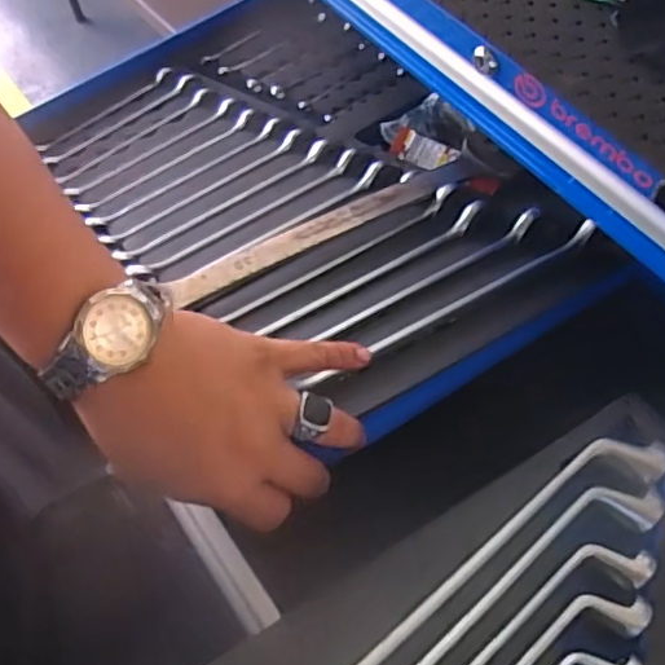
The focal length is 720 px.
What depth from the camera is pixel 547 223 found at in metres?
0.563

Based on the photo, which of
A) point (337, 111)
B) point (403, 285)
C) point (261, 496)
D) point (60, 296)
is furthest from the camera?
point (337, 111)

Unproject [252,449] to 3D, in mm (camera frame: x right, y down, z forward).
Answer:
(-40, 55, 372)

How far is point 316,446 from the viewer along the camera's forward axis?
402 mm

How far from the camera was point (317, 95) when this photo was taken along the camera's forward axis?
64.7cm

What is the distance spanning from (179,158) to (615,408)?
0.397 m

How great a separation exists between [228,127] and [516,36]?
281 mm

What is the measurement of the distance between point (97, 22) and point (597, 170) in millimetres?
1838

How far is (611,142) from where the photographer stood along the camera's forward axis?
43.9 centimetres

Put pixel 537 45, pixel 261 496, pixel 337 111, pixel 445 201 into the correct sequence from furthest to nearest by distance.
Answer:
pixel 337 111
pixel 445 201
pixel 537 45
pixel 261 496

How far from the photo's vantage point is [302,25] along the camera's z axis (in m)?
0.689

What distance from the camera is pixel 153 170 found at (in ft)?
2.010

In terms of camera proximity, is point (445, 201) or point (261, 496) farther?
point (445, 201)

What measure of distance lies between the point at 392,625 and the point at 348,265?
0.802ft

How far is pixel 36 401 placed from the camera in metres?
0.531

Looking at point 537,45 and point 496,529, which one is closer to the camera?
point 496,529

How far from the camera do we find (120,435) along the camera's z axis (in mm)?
357

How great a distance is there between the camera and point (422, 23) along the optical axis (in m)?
0.513

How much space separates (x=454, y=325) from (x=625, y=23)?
0.228m

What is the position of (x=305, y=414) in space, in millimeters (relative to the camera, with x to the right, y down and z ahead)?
(-14, 39, 379)

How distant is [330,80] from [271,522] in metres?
0.423

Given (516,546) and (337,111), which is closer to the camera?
(516,546)

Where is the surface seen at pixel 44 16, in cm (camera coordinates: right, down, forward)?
(-85.4, -93.0, 196.9)
